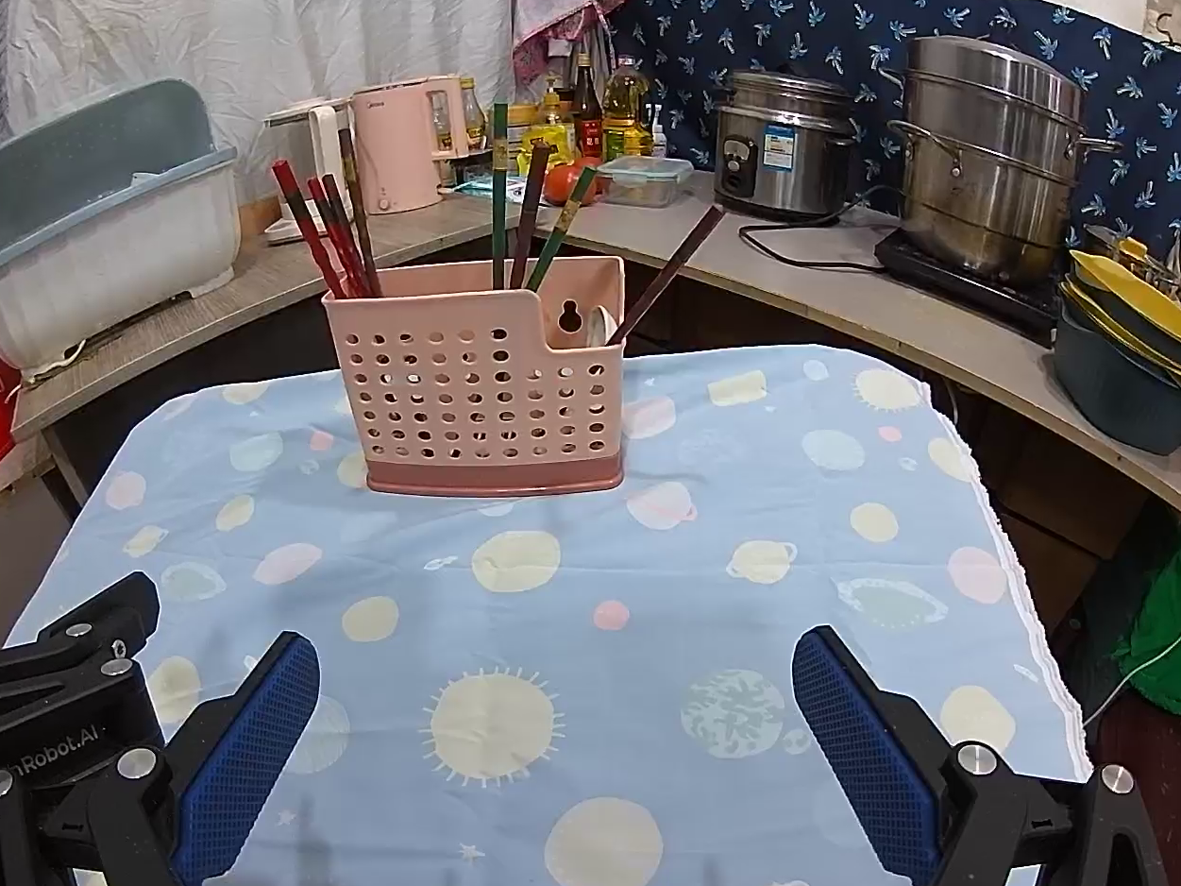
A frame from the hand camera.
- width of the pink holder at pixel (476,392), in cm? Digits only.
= 17.8
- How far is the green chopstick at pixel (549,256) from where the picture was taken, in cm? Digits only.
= 30.7
